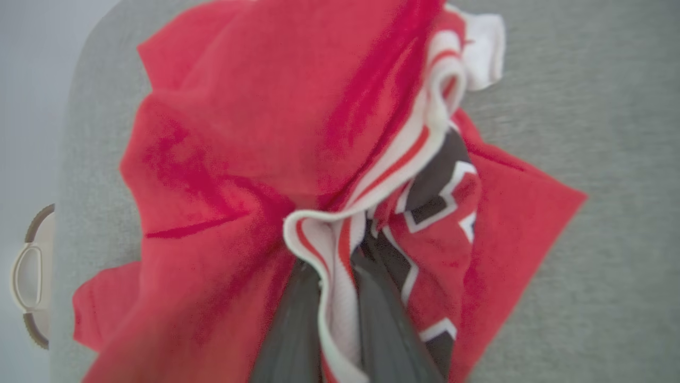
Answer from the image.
Query: Let me know the depth of point (591, 261). No need to be exact.
Result: 11 cm
Query: Taking depth into account, what's the distance between point (515, 342) and point (573, 99)? No need to be exact.
Result: 12 cm
Query: What is the distance between the camera and point (624, 43)? No need to be exact.
Result: 13 cm
